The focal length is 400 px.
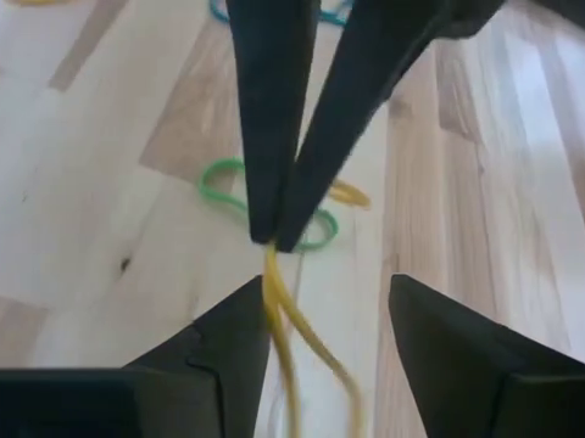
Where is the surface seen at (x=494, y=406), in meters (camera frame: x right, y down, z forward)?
(0.031, 0.029, 0.060)

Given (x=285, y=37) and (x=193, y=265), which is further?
(x=193, y=265)

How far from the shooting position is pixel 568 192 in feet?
1.02

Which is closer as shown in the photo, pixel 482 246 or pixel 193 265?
pixel 193 265

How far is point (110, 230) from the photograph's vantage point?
0.17 m

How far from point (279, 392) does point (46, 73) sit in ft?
0.61

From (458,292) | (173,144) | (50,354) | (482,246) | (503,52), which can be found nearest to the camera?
(50,354)

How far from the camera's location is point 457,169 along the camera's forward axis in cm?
27.4

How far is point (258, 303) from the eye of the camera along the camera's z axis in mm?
85

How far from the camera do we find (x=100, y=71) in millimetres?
207

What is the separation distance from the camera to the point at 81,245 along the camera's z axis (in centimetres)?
16.4

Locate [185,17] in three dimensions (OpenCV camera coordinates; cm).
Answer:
(-6.7, -12.6, 24.8)

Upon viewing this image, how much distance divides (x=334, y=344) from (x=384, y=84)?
135 mm

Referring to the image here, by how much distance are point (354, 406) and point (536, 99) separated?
0.34 meters

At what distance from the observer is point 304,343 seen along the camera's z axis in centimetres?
17.8

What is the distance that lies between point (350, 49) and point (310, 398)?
143 millimetres

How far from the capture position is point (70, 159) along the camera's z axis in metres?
0.18

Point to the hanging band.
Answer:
[291, 319]
